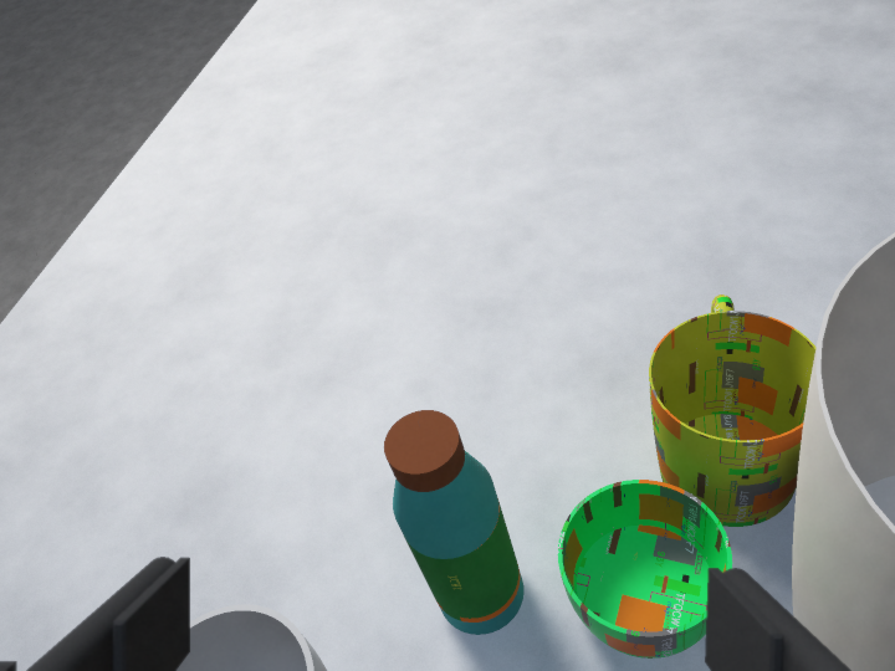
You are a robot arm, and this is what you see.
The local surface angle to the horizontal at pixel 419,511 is 71 deg.
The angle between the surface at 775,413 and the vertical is 5 deg.
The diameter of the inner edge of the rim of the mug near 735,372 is 3.0 inches.
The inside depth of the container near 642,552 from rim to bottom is 1.4 inches.
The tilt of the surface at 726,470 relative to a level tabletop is 88 deg.
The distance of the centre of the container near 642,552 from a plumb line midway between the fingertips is 5.1 inches.
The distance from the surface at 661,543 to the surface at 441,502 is 5.7 inches.
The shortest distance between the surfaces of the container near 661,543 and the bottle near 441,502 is 0.8 inches.
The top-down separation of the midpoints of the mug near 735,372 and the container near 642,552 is 3.2 inches.
